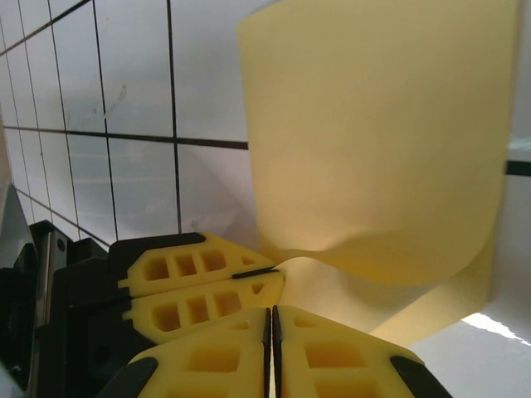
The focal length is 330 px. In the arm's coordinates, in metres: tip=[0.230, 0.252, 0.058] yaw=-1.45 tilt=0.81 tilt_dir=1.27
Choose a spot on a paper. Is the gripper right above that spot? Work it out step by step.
Paper: pixel (373, 141)
Going straight down, the gripper lands at: (356, 275)
Gap right in the picture: about 0.006 m
Gap up in the picture: about 0.052 m
Picture right, in the arm's axes = (cos(yaw), sin(yaw)) = (cos(-1.45), sin(-1.45)) = (0.121, -0.993)
Picture up, in the arm's axes = (-sin(yaw), cos(yaw)) = (0.993, 0.121)
Move = gap right * picture right + gap up * picture up = 0.006 * (0.121, -0.993) + 0.052 * (0.993, 0.121) = (0.052, 0.000) m
New position = tip + move = (0.230, 0.252) + (0.052, 0.000) = (0.282, 0.252) m
Length of the move = sqrt(0.052^2 + 0.000^2) = 0.052 m
Lined up (within 0.02 m)? 0.052 >= 0.02, so no
